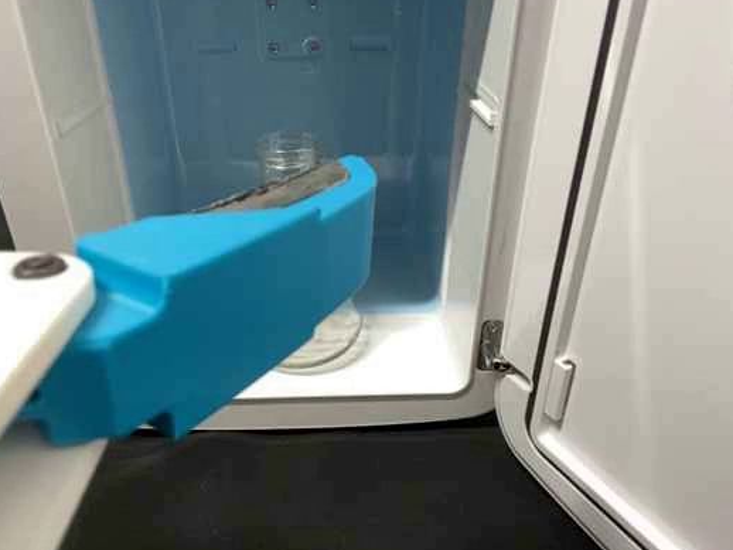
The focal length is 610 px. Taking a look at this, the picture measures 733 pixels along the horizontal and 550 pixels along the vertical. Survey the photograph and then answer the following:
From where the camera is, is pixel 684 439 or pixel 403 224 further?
pixel 403 224

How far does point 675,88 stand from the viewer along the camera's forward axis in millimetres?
215

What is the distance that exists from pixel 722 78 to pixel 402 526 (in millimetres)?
235

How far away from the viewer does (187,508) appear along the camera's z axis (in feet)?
1.045

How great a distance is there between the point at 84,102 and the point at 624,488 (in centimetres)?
31.1

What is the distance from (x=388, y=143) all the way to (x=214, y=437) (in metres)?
0.259

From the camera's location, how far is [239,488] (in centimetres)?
33.0

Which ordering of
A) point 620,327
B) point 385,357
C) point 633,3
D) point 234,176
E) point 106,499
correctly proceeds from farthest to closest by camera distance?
point 234,176 → point 385,357 → point 106,499 → point 620,327 → point 633,3

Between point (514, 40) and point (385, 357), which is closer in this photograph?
point (514, 40)

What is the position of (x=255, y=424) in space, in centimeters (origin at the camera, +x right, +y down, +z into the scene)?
(-6.6, 8.9, 36.0)

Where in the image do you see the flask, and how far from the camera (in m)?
(289,156), 0.314 m

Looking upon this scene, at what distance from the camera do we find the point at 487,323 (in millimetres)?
334

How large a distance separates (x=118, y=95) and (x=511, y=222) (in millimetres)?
230

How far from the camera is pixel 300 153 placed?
0.315 m

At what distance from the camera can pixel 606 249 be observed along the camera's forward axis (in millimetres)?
256

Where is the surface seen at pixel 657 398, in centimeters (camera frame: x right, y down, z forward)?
(11.3, 4.8, 25.0)

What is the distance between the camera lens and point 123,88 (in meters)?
0.354

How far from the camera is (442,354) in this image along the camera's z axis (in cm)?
38.1
